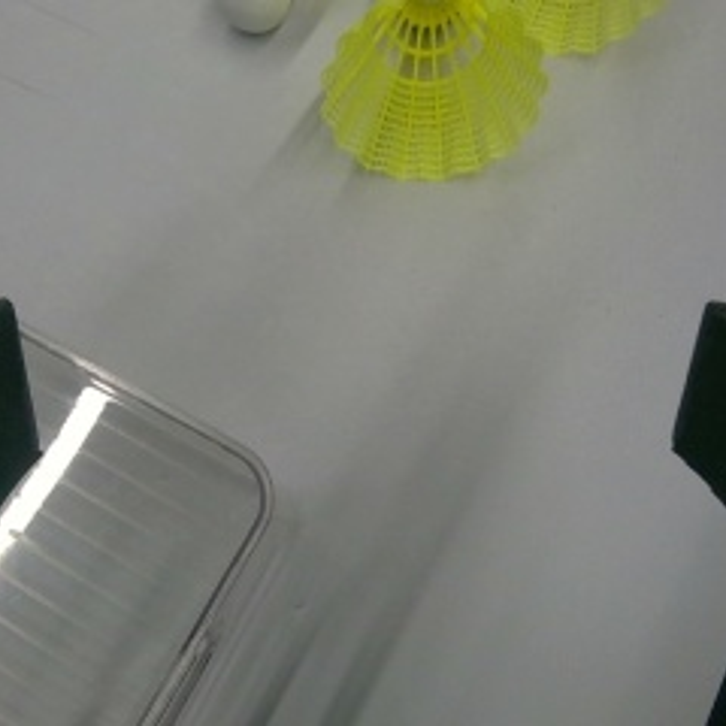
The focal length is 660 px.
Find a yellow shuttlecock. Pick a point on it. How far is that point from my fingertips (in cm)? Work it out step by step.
Where the fingertips would meet: pixel (356, 335), depth ≈ 10.8 cm
Yellow shuttlecock: pixel (431, 77), depth ≈ 22.0 cm
Ahead = object depth - fingertip depth = 22.0 - 10.8 = 11.2 cm
Right of the fingertips ≈ 3.0 cm
Down from the fingertips ≈ -9.2 cm
Total distance = √(ahead² + right² + down²) = √(11.2² + 3.0² + (-9.2)²) = 14.8 cm
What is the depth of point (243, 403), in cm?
20.2
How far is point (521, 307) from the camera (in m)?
0.208
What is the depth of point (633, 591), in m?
0.186
